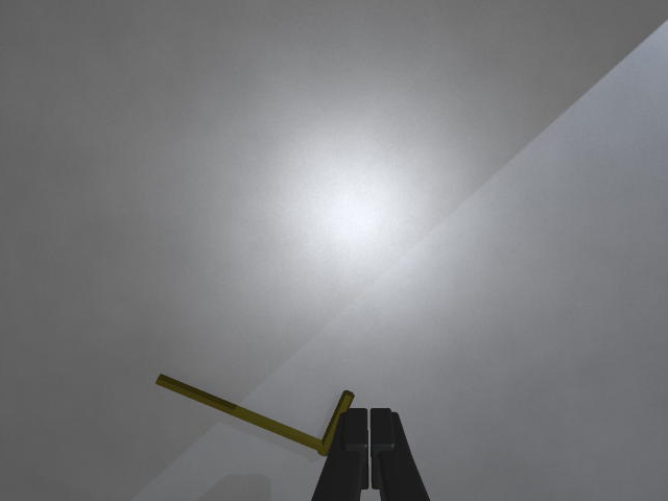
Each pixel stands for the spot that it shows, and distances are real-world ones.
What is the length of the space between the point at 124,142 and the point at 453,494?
0.559 ft

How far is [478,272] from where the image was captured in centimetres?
16.1

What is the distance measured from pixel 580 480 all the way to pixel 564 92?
136 mm

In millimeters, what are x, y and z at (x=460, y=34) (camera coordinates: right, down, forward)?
(40, -69, 150)

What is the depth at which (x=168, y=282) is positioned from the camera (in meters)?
0.171

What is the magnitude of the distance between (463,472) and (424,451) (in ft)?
0.054

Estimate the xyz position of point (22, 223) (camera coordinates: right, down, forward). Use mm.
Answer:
(-109, -9, 173)

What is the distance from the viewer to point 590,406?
16.4 centimetres

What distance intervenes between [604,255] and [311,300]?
0.100 m

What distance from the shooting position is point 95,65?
0.162 meters

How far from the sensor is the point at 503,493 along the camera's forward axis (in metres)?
0.172

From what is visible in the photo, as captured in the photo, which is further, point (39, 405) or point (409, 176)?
point (39, 405)

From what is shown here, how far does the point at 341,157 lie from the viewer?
15.9 cm

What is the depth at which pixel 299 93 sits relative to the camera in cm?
15.8

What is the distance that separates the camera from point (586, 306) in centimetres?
15.9

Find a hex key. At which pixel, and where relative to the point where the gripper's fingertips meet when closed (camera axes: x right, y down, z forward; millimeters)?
(260, 419), offset (-36, 10, 36)
